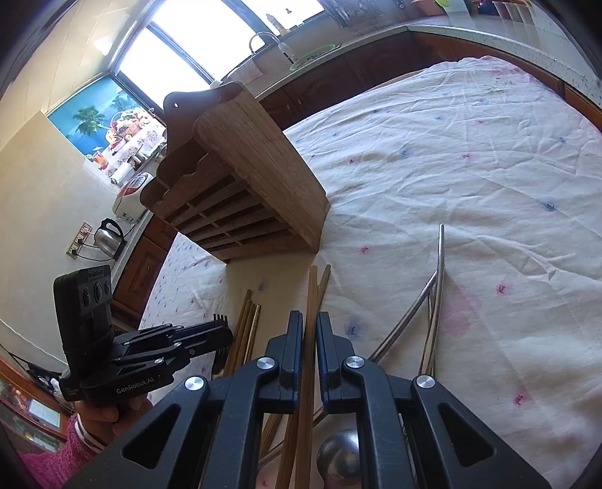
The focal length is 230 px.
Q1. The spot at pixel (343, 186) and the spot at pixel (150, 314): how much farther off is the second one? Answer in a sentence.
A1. With the spot at pixel (343, 186) set to zero depth, the spot at pixel (150, 314) sits at 5.7 inches.

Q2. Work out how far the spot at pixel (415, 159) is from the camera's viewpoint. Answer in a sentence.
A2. The camera is separated from the spot at pixel (415, 159) by 7.2 inches.

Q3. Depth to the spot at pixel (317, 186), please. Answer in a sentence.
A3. The spot at pixel (317, 186) is at a depth of 8.1 inches.

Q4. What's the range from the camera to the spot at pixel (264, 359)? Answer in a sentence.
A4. The camera's distance to the spot at pixel (264, 359) comes out to 3.2 inches.

